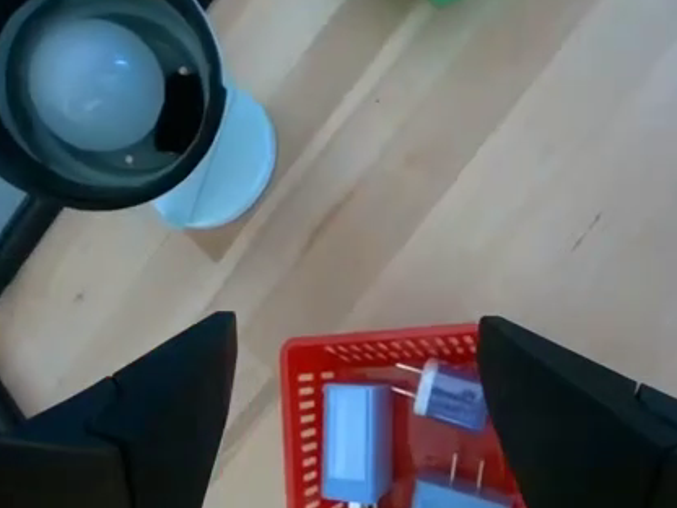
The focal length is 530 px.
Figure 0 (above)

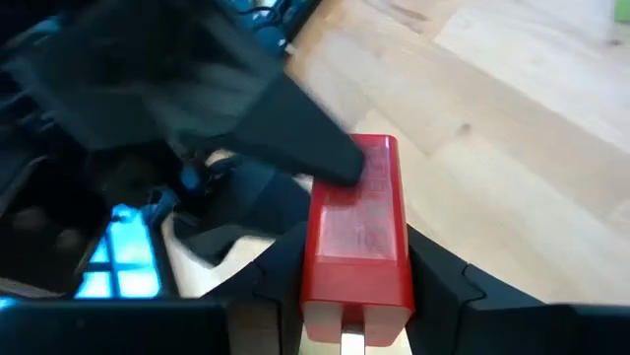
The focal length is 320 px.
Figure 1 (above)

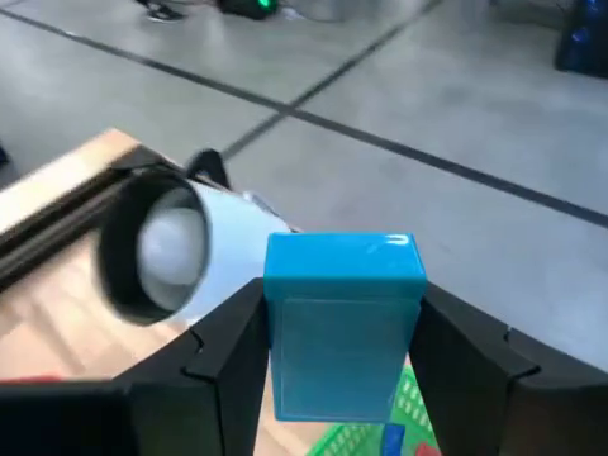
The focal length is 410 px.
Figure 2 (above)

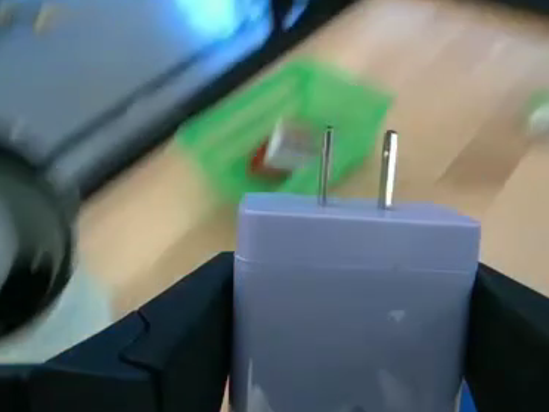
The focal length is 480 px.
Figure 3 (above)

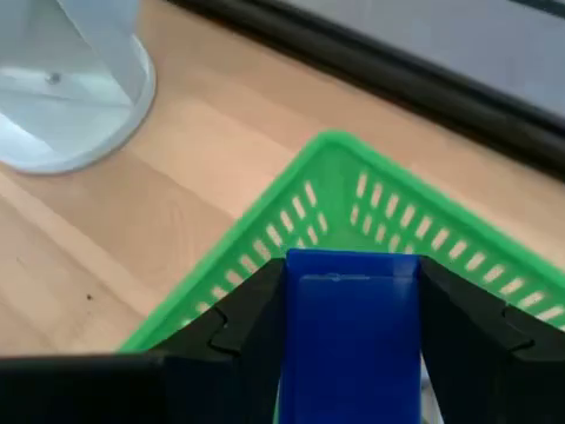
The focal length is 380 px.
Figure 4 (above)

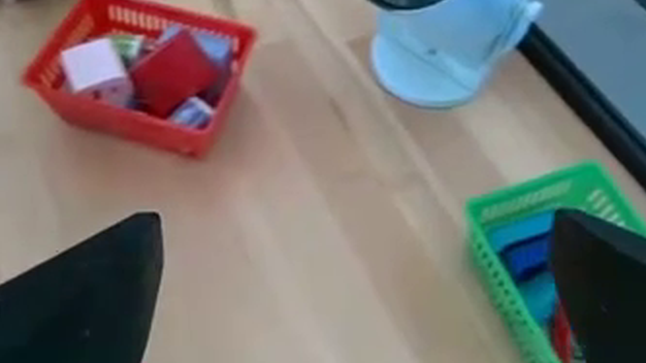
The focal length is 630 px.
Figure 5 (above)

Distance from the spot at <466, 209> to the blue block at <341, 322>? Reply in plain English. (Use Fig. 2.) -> About 1714 mm, straight-line.
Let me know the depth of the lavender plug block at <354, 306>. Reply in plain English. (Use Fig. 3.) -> The depth is 84 mm.
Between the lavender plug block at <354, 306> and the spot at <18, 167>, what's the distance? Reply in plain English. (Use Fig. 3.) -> I get 209 mm.
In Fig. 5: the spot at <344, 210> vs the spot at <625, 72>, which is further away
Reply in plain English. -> It's the spot at <625, 72>.
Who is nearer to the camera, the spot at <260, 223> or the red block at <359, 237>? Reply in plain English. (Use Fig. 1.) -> The red block at <359, 237>, it seems.
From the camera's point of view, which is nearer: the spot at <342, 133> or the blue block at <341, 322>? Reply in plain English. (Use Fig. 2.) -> Should be the blue block at <341, 322>.
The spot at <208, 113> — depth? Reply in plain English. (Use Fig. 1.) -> The spot at <208, 113> sits about 85 mm away.
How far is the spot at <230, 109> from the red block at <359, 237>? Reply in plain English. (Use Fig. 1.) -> My estimate is 48 mm.
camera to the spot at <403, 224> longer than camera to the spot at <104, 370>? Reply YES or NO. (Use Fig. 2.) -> YES
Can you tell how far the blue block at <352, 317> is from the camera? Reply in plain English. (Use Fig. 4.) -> Estimated at 89 mm.
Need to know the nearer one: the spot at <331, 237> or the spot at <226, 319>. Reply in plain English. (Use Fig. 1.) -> the spot at <226, 319>
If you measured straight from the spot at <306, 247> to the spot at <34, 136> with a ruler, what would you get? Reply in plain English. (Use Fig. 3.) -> 2153 mm or so.
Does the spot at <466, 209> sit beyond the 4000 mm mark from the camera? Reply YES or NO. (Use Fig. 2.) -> NO
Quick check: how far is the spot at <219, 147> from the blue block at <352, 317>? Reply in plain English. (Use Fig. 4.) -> My estimate is 143 mm.
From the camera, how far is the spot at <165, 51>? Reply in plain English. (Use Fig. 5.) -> About 475 mm from the camera.
